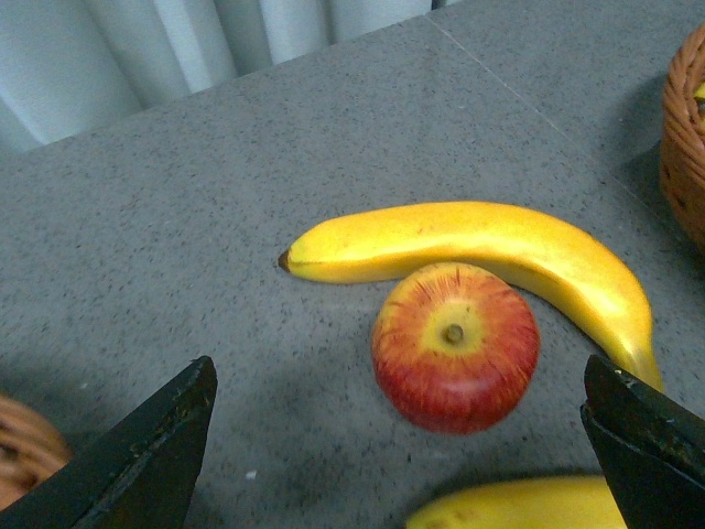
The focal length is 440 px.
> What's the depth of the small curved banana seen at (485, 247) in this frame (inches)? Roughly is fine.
about 9 inches
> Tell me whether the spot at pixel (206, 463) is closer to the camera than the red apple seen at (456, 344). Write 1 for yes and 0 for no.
0
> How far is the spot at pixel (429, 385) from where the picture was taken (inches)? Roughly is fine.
about 6 inches
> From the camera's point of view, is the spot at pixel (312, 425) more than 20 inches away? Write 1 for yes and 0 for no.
0
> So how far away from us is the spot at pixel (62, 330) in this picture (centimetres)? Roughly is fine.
about 24 centimetres
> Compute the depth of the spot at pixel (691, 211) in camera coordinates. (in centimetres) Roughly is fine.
about 23 centimetres
